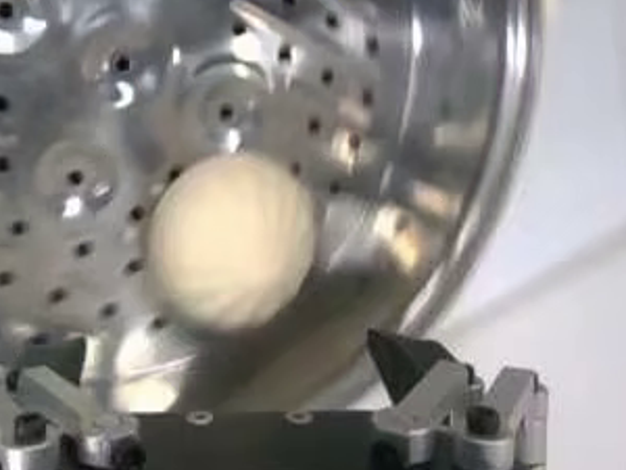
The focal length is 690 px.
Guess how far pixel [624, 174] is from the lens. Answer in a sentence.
Pixel [624, 174] appears at a camera distance of 0.648 m.
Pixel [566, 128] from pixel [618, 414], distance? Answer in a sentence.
The Euclidean distance from pixel [566, 128] to pixel [618, 414] measures 0.226 m.
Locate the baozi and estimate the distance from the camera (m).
[234, 241], 0.260 m
